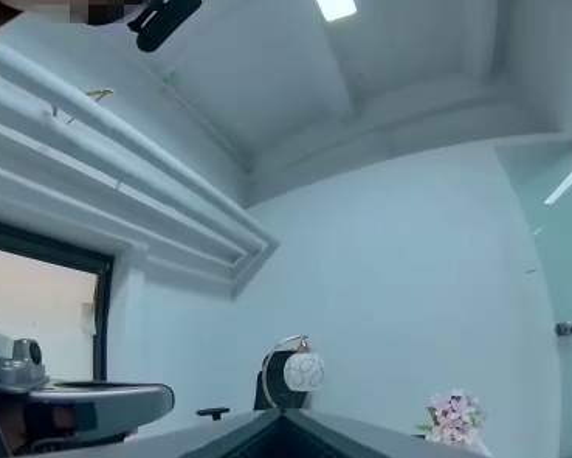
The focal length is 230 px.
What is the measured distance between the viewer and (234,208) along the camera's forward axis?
155.0cm

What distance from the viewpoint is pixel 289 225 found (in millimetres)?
2111

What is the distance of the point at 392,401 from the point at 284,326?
953mm

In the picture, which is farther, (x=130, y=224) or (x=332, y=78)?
(x=332, y=78)

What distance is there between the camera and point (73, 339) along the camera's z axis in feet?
3.277

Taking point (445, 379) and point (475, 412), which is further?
point (445, 379)

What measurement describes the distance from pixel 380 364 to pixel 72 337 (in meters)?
1.946

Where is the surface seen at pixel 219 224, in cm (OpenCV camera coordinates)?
(-47.8, -4.3, 168.2)

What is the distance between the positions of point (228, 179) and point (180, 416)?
214.5 centimetres

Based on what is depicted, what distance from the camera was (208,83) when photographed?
2.024 metres

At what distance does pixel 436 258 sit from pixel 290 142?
199.3 centimetres

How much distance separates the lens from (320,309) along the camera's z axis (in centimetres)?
162.9

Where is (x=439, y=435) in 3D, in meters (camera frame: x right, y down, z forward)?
(0.377, 0.462, 0.352)

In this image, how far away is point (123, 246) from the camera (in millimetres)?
1338

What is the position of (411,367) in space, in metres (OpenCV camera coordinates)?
(0.795, 0.813, 1.170)

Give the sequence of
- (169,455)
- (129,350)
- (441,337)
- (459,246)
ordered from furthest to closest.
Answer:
(459,246) → (441,337) → (129,350) → (169,455)

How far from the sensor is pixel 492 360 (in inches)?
38.19

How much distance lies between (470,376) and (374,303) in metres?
0.775

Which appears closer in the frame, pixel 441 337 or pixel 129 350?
pixel 129 350

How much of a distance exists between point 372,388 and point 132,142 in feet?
6.239

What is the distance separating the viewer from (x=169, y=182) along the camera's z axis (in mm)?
1352

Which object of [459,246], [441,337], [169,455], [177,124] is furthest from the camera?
[177,124]

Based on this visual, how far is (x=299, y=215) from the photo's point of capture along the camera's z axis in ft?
6.914
